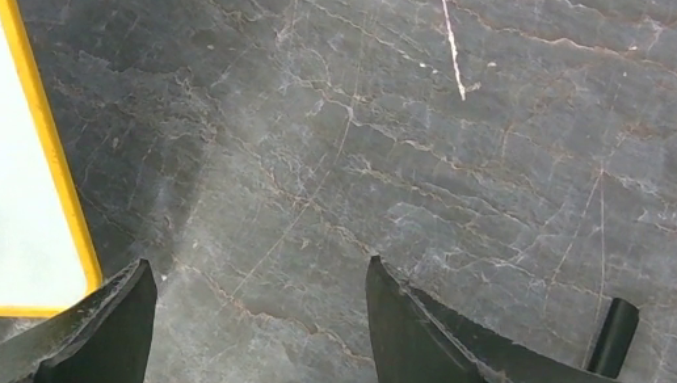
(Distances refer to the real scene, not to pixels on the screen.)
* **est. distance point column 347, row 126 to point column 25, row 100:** 15.6 centimeters
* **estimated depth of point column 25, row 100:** 20.9 centimeters
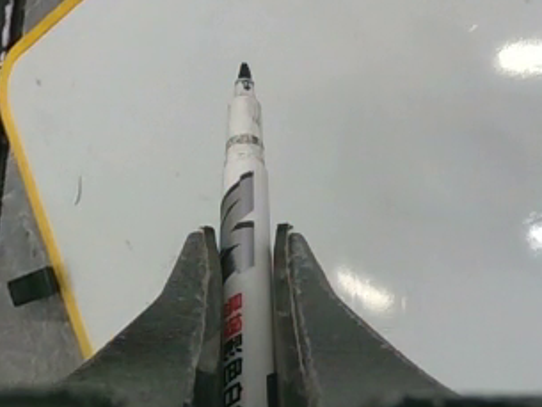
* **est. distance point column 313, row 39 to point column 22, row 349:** 21.7 centimeters
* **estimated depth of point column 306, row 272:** 11.5 centimeters
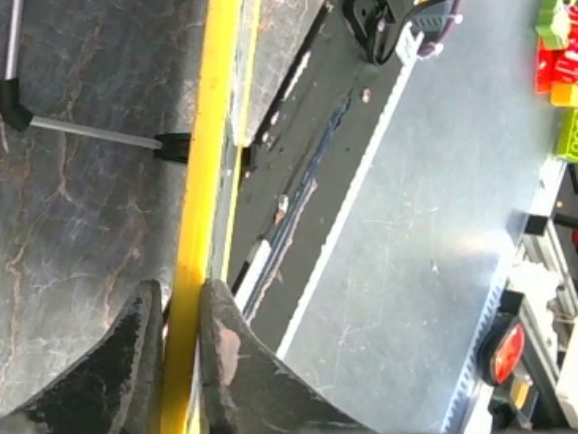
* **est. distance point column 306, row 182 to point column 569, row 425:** 77.3 centimeters
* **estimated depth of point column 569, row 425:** 109.0 centimeters
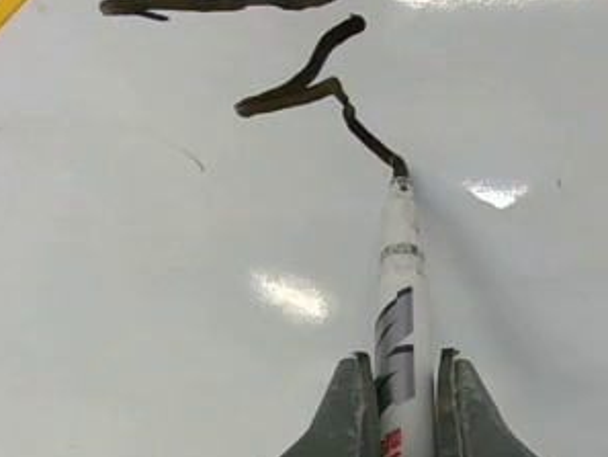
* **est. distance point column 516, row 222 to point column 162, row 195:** 8.5 centimeters
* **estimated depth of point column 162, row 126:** 21.1 centimeters
